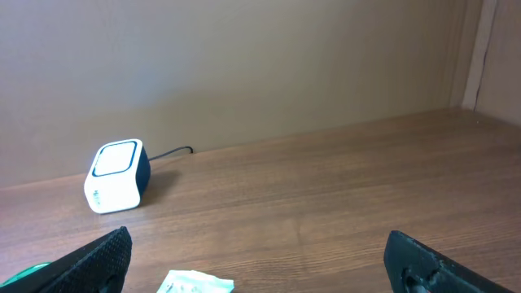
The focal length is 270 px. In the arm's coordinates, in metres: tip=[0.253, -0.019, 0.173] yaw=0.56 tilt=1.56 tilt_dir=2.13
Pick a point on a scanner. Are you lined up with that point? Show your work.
Scanner: at (116, 176)
Spot straight below the gripper: below the image
Gap right in the image ≈ -0.265 m
Gap up in the image ≈ 0.310 m
Image right, in the arm's axes = (cos(yaw), sin(yaw)) = (cos(0.56), sin(0.56)) = (0.847, 0.531)
Image up, in the arm's axes = (-sin(yaw), cos(yaw)) = (-0.531, 0.847)
Move = gap right × image right + gap up × image up = -0.265 × (0.847, 0.531) + 0.310 × (-0.531, 0.847) = (-0.389, 0.122) m
Target = tip + move = (0.253, -0.019) + (-0.389, 0.122) = (-0.136, 0.103) m
Length of the move = √((-0.389)² + 0.122²) = 0.408 m
Lined up (within 0.02 m)? 0.408 ≥ 0.02, so no
